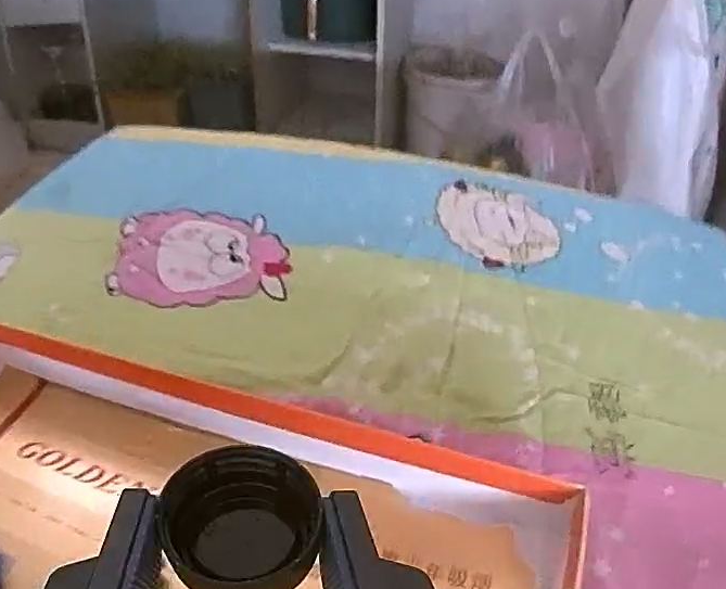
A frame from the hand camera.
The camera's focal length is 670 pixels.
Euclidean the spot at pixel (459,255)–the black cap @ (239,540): 32cm
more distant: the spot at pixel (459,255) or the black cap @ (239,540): the spot at pixel (459,255)
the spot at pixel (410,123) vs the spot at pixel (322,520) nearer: the spot at pixel (322,520)
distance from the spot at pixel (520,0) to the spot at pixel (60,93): 143cm
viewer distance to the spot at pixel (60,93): 191cm
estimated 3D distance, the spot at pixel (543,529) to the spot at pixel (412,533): 5cm
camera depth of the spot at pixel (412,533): 26cm
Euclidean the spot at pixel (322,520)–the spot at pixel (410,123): 172cm
